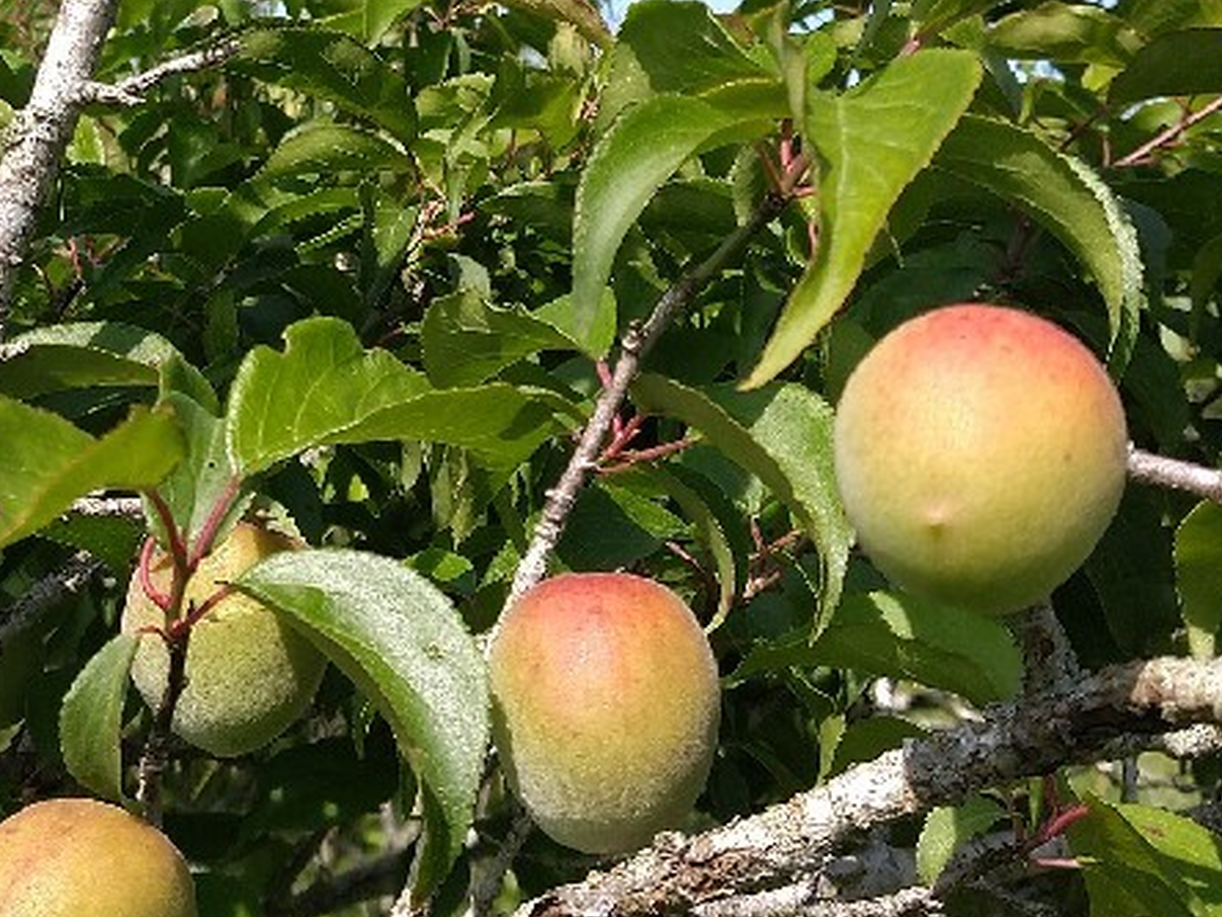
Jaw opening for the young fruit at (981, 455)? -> 1.6 inches.
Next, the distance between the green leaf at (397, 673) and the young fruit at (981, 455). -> 3.7 inches.
